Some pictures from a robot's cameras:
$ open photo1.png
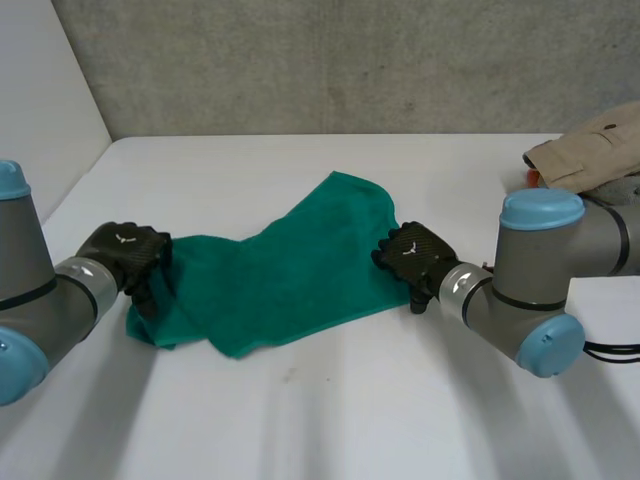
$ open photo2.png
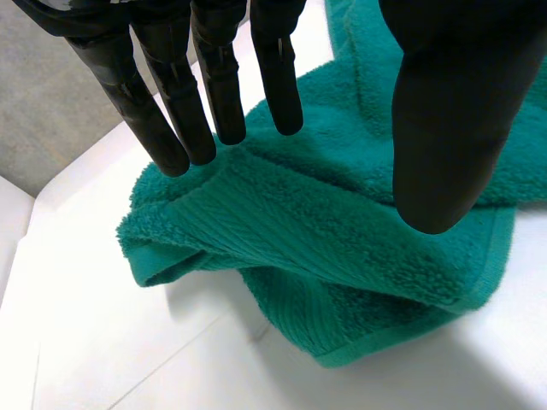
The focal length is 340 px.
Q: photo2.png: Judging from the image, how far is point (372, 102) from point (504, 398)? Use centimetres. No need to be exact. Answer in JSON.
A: {"answer_cm": 17}
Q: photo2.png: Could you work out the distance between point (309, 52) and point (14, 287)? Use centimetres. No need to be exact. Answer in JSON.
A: {"answer_cm": 45}
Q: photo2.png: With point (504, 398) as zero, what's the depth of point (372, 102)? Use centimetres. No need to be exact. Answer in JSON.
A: {"answer_cm": 10}
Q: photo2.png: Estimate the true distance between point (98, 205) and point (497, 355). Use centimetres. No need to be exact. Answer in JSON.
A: {"answer_cm": 44}
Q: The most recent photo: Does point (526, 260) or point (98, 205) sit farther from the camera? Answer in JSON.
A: {"answer": "point (98, 205)"}
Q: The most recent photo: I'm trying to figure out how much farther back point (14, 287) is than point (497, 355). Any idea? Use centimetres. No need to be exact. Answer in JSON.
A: {"answer_cm": 27}
